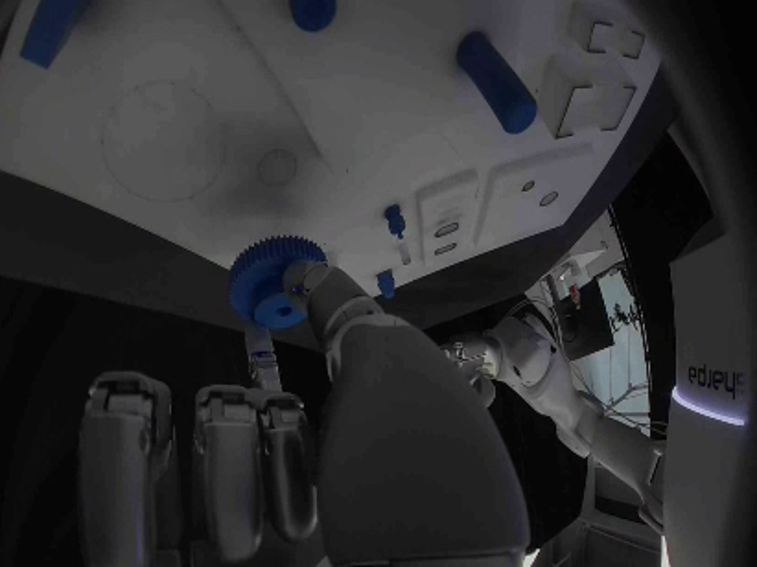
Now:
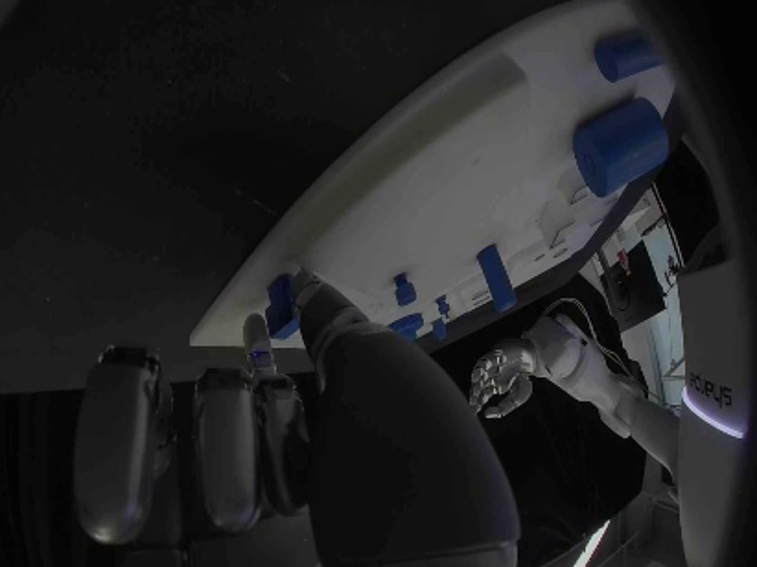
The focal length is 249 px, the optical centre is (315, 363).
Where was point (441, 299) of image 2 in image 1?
[395, 212]
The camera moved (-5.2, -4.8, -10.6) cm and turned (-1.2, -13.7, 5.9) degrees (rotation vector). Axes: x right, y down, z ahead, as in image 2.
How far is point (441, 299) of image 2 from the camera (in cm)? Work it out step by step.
In image 1: (395, 212)
Lens distortion: too large to triangulate
Depth ≈ 26.2 cm
